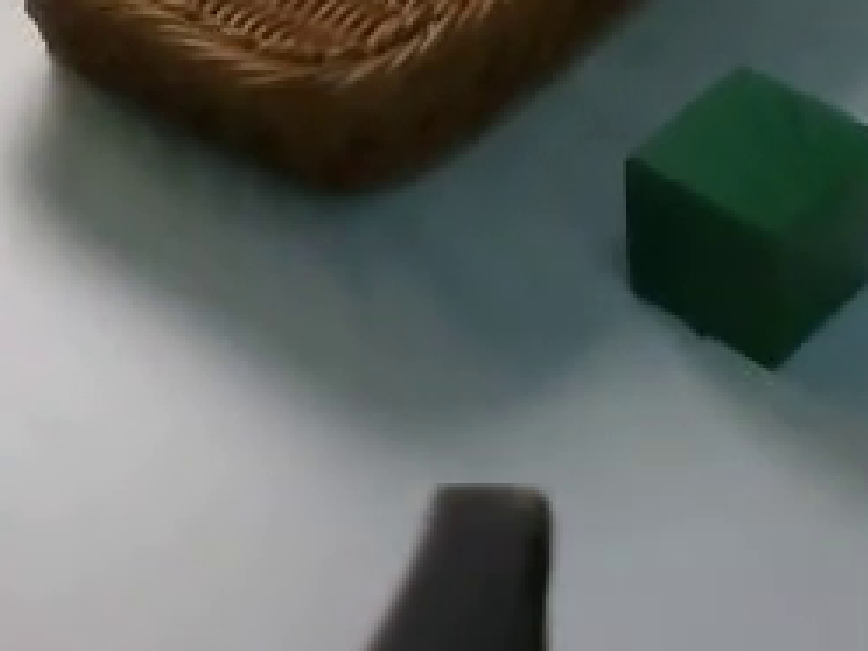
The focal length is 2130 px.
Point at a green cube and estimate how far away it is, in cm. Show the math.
Location: (757, 190)
Edges: (693, 328), (814, 99)
Size in the image = √((814 − 693)² + (328 − 99)²) = 259 px
Real size ≈ 6.9 cm
Distance from the camera = focal length × real size ÷ size in the image = 2130 × 6.9 ÷ 259 = 56.7 cm
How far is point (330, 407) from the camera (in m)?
0.56
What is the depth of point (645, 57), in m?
0.67
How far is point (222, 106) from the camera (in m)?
0.61
